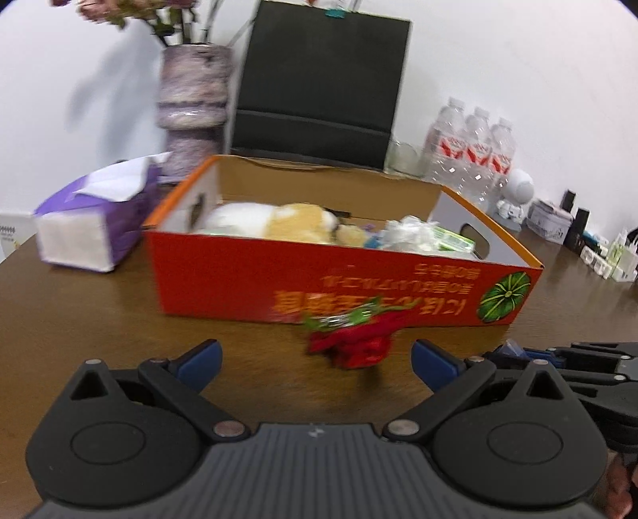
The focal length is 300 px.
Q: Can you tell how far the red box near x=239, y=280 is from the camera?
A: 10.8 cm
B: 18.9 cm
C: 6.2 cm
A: B: 18.9 cm
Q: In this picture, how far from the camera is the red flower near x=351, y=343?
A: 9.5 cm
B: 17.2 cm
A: B: 17.2 cm
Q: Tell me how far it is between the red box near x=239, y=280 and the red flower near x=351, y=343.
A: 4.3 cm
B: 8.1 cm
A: B: 8.1 cm
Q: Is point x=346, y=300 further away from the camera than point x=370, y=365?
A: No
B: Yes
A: B: Yes
